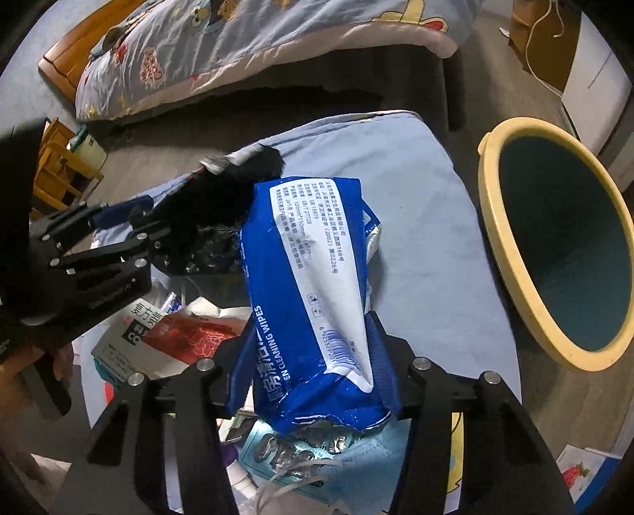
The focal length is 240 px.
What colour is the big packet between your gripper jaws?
Blue with a white panel

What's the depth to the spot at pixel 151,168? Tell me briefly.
The depth is 71.0 cm.

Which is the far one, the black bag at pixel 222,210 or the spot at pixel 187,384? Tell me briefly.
The black bag at pixel 222,210 sits farther back.

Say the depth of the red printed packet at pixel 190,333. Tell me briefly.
Looks like 14.6 cm.

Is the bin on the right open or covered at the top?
Open at the top

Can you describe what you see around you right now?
I see a low surface covered with a light blue cloth and cluttered with packets, including a large printed one near my gripper jaws. A bed with patterned bedding is behind it, and an oval bin with a pale yellow rim stands on the floor to the right. Part of a hand is visible at the left edge beside another black gripper-like device.

